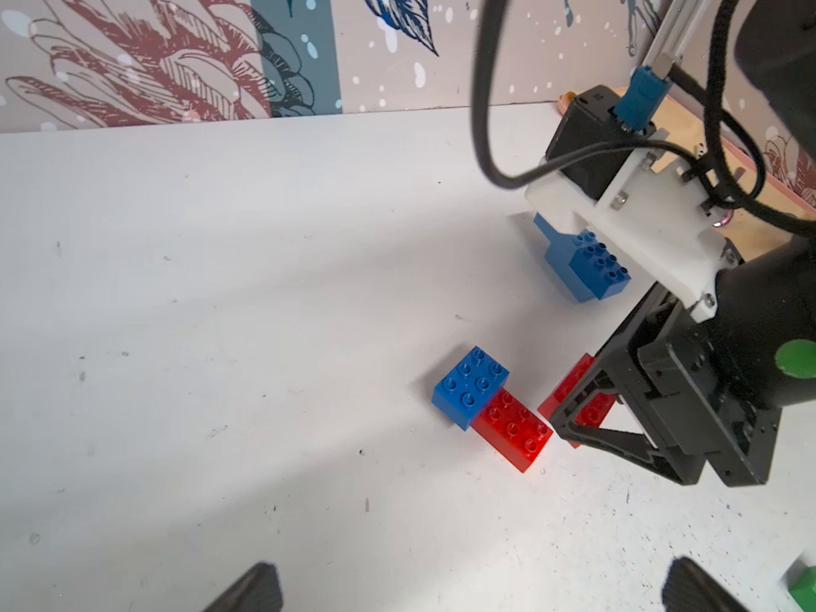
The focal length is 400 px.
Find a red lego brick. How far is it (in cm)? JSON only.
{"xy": [508, 425], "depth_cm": 28.3}
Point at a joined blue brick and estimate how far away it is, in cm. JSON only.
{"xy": [472, 383], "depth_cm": 28.1}
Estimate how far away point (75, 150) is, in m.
0.363
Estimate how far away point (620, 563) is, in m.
0.271
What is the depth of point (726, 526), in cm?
30.4
